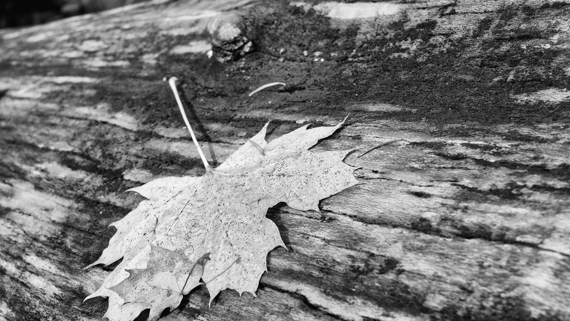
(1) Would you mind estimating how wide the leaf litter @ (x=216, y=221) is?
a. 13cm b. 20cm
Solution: a.
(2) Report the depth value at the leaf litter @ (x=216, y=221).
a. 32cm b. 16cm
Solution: a.
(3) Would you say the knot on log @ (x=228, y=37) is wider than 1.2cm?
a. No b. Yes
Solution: b.
